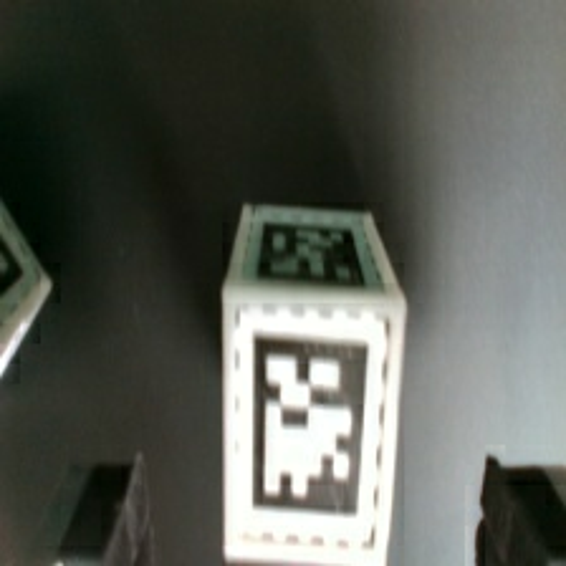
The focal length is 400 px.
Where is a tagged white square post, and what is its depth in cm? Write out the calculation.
Pixel: (314, 304)
Edges: (224, 381), (398, 390)
Apparent size = sqrt((398 - 224)**2 + (390 - 381)**2) = 174 px
Real size ~ 3.0 cm
Distance = focal length * real size / apparent size = 400 * 3.0 / 174 = 6.9 cm
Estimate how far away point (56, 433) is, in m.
0.106
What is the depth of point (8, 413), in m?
0.104
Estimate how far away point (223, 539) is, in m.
0.112
